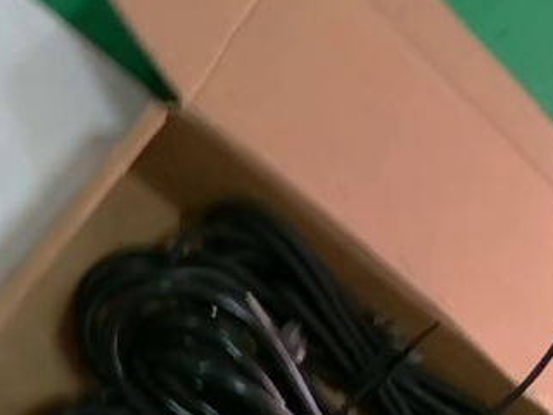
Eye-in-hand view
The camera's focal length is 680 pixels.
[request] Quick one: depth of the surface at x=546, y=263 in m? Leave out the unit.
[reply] 0.369
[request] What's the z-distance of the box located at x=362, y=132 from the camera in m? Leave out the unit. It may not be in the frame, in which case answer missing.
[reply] 0.310
